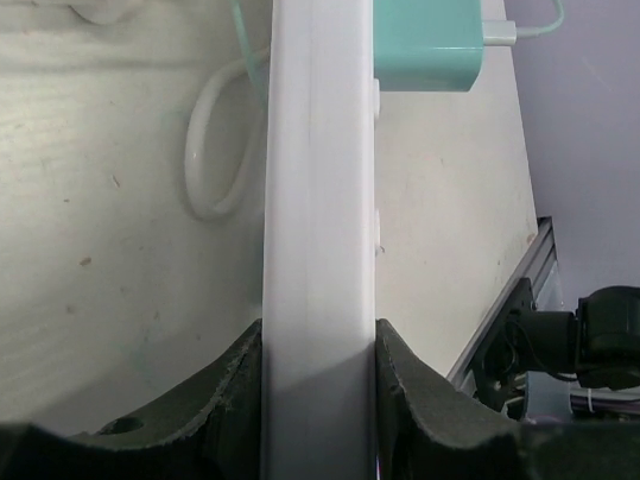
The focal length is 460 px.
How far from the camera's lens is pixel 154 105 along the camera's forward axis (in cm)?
17.8

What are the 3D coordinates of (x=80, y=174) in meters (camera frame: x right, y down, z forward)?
(-0.077, -0.021, 0.154)

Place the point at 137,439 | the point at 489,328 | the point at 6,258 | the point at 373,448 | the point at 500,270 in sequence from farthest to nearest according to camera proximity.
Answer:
the point at 500,270
the point at 489,328
the point at 6,258
the point at 373,448
the point at 137,439

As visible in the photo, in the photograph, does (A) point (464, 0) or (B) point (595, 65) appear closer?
(A) point (464, 0)

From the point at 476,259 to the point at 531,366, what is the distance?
12.3 cm

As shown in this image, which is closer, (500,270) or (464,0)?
(464,0)

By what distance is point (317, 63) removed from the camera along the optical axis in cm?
13.4

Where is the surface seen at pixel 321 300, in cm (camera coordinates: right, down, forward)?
(0.0, 1.6, 12.0)

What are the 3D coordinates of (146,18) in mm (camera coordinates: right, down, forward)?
(-65, -83, 179)

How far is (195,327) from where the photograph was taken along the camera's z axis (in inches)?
7.23

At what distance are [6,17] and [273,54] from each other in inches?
3.12

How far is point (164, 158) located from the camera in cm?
18.0

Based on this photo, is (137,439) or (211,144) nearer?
(137,439)

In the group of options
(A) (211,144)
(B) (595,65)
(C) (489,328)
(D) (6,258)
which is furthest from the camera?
(B) (595,65)

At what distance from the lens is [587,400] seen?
70.3cm

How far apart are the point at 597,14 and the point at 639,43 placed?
2.54 inches

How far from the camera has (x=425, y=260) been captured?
0.35 meters

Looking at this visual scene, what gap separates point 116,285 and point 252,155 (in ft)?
0.28

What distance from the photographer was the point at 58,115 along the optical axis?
5.94 inches

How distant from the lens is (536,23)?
2.039ft

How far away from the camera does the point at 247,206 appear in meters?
0.21

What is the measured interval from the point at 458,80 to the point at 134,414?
155mm

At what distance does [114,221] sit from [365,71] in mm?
97
